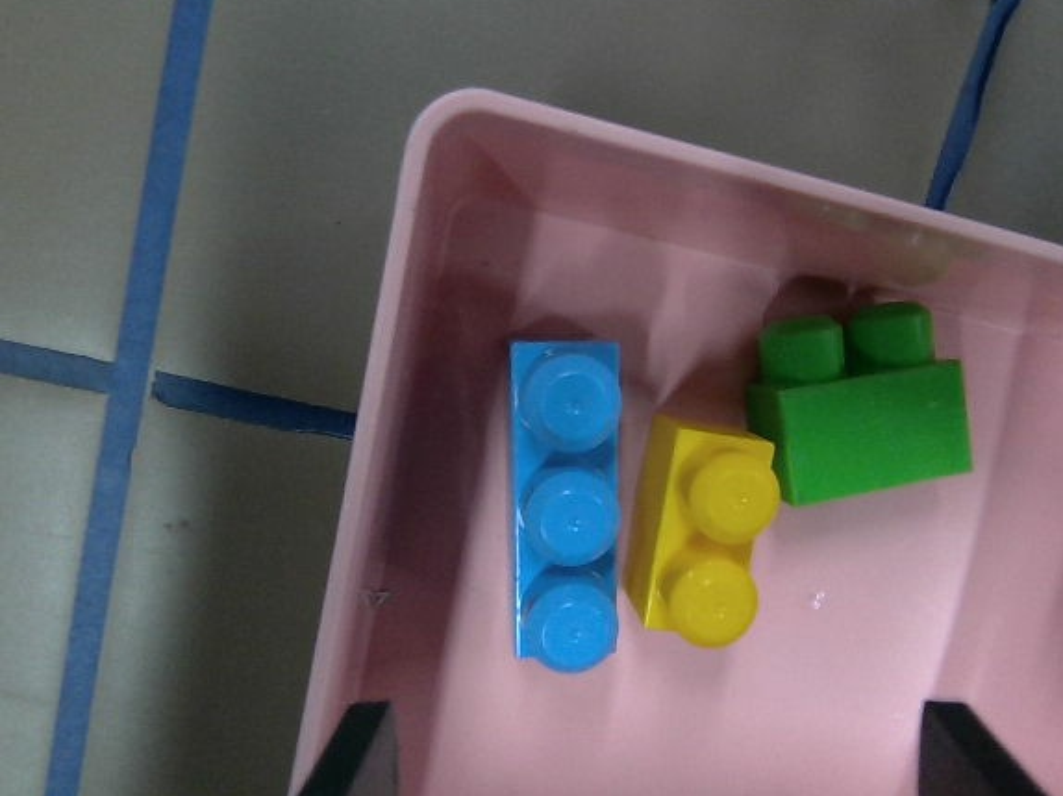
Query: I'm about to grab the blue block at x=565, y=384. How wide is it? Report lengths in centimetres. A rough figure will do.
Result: about 3 cm
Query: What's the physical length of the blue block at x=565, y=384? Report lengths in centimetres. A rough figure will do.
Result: about 10 cm
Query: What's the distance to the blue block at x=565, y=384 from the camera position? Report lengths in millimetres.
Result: about 241 mm
